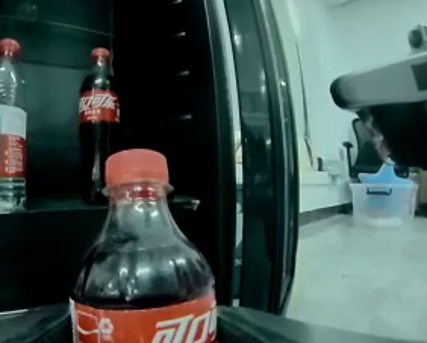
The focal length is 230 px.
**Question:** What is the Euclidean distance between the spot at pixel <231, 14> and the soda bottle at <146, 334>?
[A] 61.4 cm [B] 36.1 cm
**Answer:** B

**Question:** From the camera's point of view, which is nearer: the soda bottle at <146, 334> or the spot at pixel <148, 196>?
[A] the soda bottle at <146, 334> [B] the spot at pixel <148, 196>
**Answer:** A

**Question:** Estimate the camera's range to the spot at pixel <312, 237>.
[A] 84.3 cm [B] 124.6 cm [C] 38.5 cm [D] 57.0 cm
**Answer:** B

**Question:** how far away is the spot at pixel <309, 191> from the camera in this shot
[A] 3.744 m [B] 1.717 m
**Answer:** B

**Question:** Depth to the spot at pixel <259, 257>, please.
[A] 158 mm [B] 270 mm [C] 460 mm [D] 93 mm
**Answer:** B

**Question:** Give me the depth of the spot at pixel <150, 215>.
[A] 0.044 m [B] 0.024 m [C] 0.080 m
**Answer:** C

